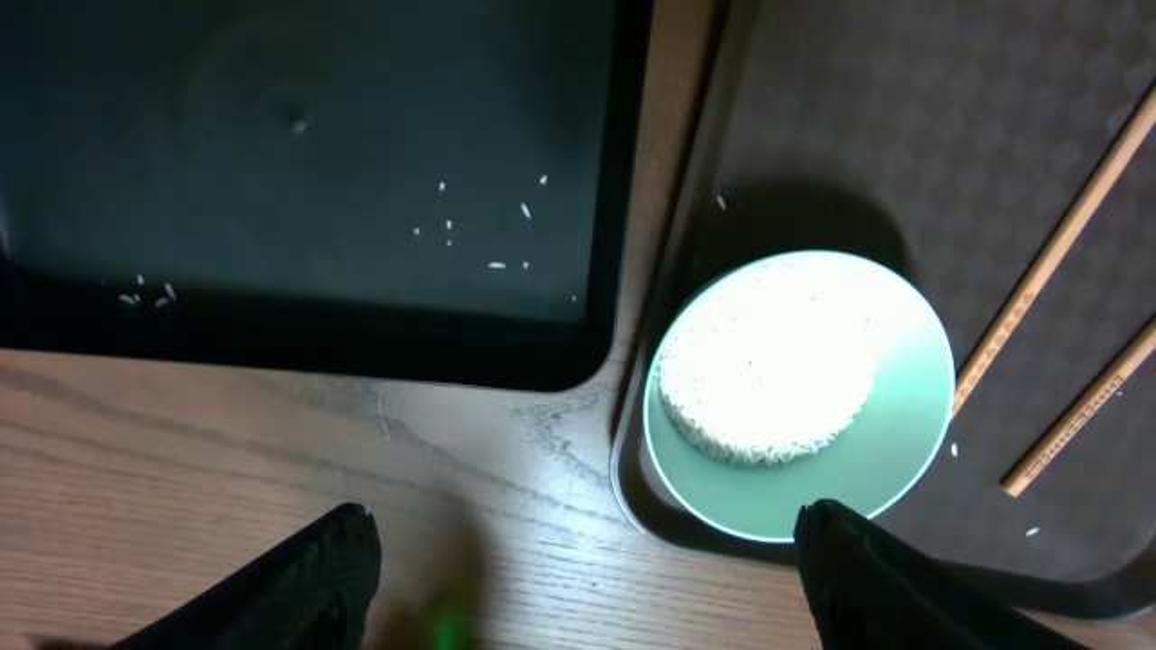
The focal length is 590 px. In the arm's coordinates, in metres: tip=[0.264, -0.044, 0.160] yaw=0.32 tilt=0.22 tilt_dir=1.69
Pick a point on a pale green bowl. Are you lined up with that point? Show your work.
Pale green bowl: at (864, 470)
Spot straight below the gripper: (565, 312)
Error right in the picture ≈ 0.131 m
Error up in the picture ≈ -0.066 m
Picture right, in the arm's axes = (cos(yaw), sin(yaw)) = (cos(0.32), sin(0.32)) = (0.949, 0.315)
Picture up, in the arm's axes = (-sin(yaw), cos(yaw)) = (-0.315, 0.949)
Move = error right × picture right + error up × picture up = 0.131 × (0.949, 0.315) + (-0.066) × (-0.315, 0.949) = (0.145, -0.021) m
Target = tip + move = (0.264, -0.044) + (0.145, -0.021) = (0.409, -0.065) m
Distance to move = √(0.145² + (-0.021)²) = 0.147 m
Lined up (within 0.02 m)? 0.147 ≥ 0.02, so no
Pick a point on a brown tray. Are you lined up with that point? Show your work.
Brown tray: at (909, 123)
Spot straight below the gripper: (565, 312)
Error right in the picture ≈ 0.140 m
Error up in the picture ≈ 0.080 m
Picture right, in the arm's axes = (cos(yaw), sin(yaw)) = (cos(0.32), sin(0.32)) = (0.949, 0.315)
Picture up, in the arm's axes = (-sin(yaw), cos(yaw)) = (-0.315, 0.949)
Move = error right × picture right + error up × picture up = 0.140 × (0.949, 0.315) + 0.080 × (-0.315, 0.949) = (0.108, 0.120) m
Target = tip + move = (0.264, -0.044) + (0.108, 0.120) = (0.372, 0.076) m
Distance to move = √(0.108² + 0.120²) = 0.161 m
Lined up (within 0.02 m)? 0.161 ≥ 0.02, so no
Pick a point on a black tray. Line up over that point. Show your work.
Black tray: at (239, 136)
Spot straight below the gripper: (565, 312)
Error right in the picture ≈ -0.130 m
Error up in the picture ≈ 0.073 m
Picture right, in the arm's axes = (cos(yaw), sin(yaw)) = (cos(0.32), sin(0.32)) = (0.949, 0.315)
Picture up, in the arm's axes = (-sin(yaw), cos(yaw)) = (-0.315, 0.949)
Move = error right × picture right + error up × picture up = -0.130 × (0.949, 0.315) + 0.073 × (-0.315, 0.949) = (-0.146, 0.028) m
Target = tip + move = (0.264, -0.044) + (-0.146, 0.028) = (0.118, -0.016) m
Distance to move = √((-0.146)² + 0.028²) = 0.149 m
Lined up already (within 0.02 m)? 0.149 ≥ 0.02, so no
